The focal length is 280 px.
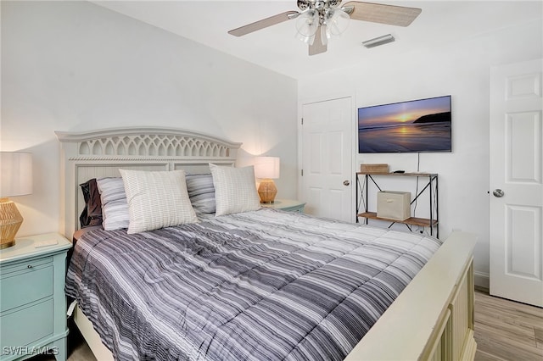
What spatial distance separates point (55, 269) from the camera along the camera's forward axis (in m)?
1.73

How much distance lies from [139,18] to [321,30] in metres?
1.66

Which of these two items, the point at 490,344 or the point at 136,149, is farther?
the point at 136,149

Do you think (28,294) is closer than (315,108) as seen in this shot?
Yes

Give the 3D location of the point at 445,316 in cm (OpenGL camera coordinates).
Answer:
(62, -48, -99)

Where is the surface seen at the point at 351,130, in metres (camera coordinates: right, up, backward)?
(1.07, 0.66, -3.71)

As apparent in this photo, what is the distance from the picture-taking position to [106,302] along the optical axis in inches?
50.8

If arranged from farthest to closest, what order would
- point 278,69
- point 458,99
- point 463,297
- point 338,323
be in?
point 278,69 → point 458,99 → point 463,297 → point 338,323

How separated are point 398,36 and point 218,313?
3.06m

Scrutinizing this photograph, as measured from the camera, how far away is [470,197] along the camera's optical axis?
114 inches

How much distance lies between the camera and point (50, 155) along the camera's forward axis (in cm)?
204

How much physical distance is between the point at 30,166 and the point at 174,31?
1762 millimetres

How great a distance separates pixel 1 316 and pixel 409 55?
13.5 feet

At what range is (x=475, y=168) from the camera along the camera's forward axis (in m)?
2.85

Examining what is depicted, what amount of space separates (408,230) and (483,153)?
1.10 metres

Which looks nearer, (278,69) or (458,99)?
(458,99)

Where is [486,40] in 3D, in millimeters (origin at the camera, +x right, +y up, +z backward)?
(2123, 1386, -2750)

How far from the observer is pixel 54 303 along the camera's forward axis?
1.73 meters

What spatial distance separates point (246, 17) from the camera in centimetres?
241

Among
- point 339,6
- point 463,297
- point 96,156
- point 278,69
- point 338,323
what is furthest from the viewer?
point 278,69

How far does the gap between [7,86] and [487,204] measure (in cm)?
412

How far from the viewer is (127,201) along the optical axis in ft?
6.24

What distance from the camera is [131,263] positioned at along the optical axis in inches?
52.3
